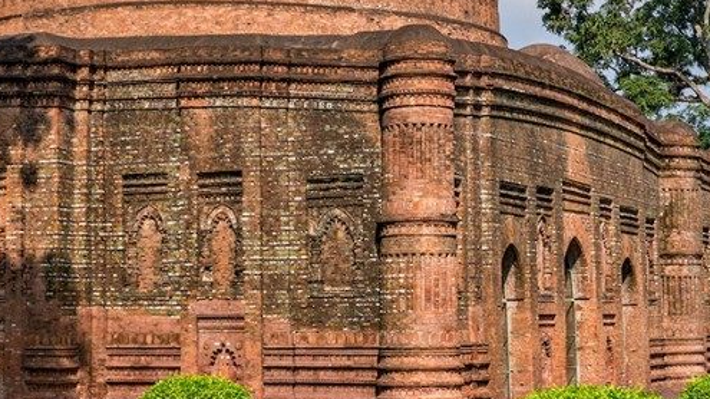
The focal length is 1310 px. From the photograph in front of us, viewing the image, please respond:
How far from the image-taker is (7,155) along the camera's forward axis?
1586cm

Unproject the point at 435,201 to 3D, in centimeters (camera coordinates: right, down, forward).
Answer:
(95, 2, 1583)

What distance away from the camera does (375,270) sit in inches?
637

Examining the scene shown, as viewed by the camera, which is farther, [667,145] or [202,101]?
[667,145]

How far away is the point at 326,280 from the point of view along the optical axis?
1633cm

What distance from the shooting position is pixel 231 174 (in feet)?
54.2

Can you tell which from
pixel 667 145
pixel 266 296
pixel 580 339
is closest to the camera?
pixel 266 296

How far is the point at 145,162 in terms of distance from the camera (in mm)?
16522

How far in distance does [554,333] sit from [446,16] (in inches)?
206

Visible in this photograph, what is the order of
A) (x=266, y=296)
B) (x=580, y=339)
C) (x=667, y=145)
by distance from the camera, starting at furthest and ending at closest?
(x=667, y=145) → (x=580, y=339) → (x=266, y=296)

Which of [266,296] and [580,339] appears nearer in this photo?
[266,296]

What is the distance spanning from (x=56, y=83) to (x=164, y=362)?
148 inches

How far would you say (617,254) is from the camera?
850 inches

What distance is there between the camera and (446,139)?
16144 millimetres

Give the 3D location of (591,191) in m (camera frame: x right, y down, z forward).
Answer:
(3.58, -0.12, 20.46)

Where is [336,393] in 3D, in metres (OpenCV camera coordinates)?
(-0.23, 2.37, 16.07)

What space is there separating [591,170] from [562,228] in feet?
5.27

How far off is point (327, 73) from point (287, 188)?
5.04 feet

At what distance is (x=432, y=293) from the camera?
1574cm

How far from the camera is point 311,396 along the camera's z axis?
16126 millimetres

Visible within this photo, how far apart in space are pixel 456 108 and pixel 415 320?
9.98 ft

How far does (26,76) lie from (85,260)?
241 centimetres

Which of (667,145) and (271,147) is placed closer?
(271,147)
